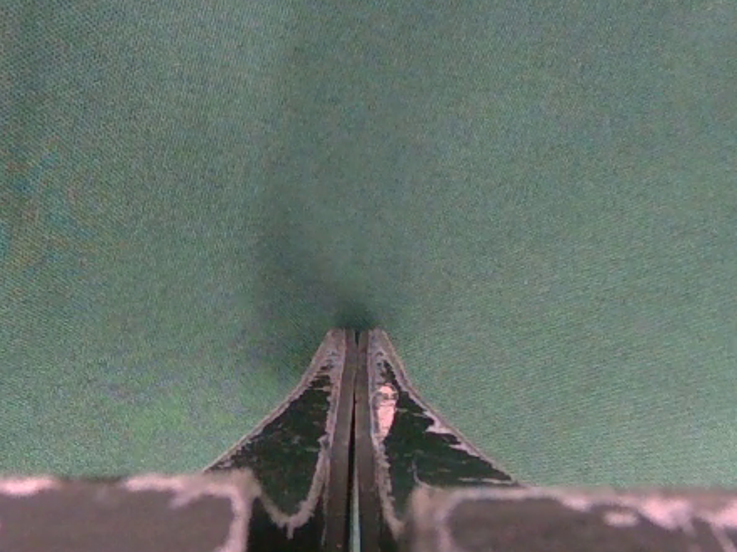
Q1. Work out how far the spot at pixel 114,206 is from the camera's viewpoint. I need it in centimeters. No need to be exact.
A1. 13 centimeters

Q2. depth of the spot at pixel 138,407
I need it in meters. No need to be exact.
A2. 0.15 meters

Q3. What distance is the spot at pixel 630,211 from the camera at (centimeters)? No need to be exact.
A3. 15 centimeters

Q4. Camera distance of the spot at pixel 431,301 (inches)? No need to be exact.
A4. 6 inches

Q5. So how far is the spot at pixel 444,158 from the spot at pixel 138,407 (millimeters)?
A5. 82 millimeters

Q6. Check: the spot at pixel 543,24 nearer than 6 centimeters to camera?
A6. no

